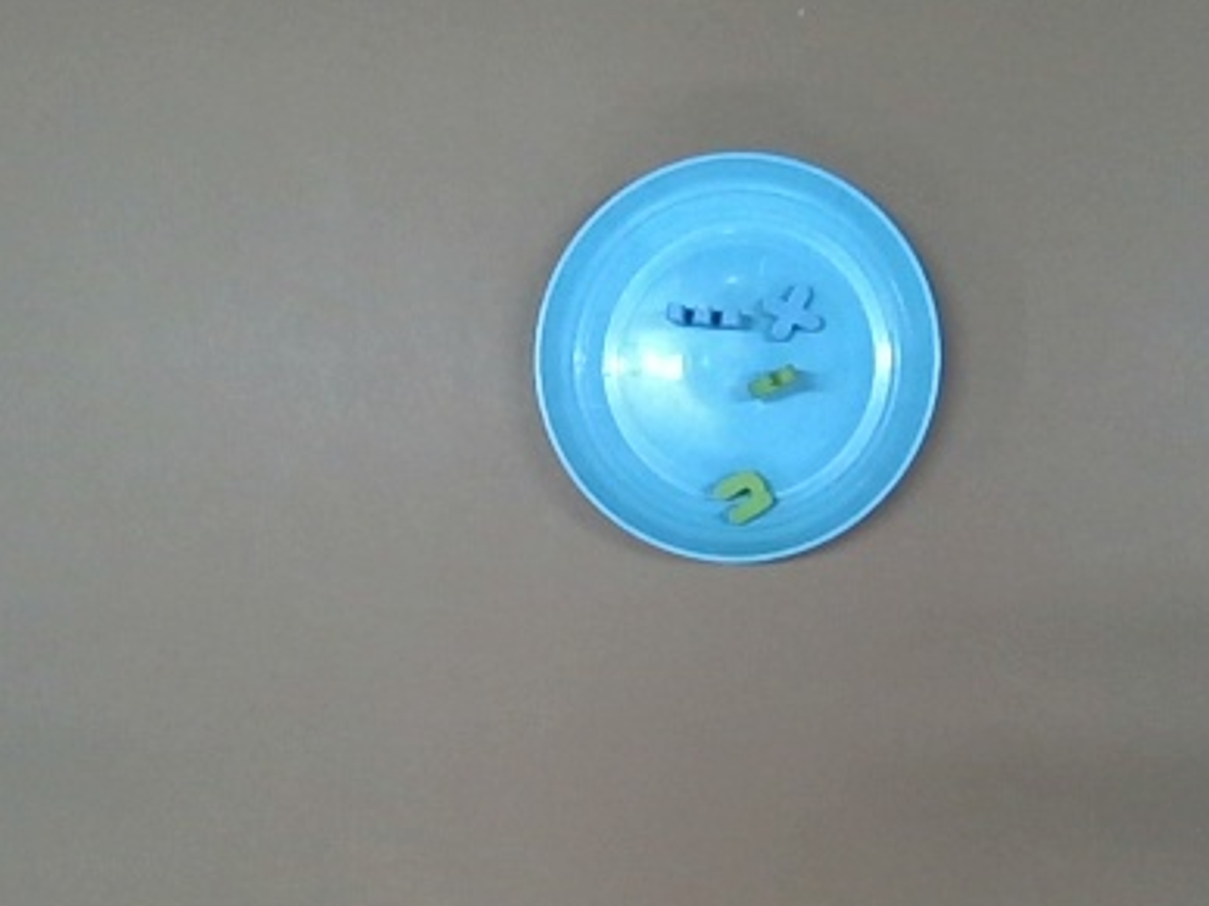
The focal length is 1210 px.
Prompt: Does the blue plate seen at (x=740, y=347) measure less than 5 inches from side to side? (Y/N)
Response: N

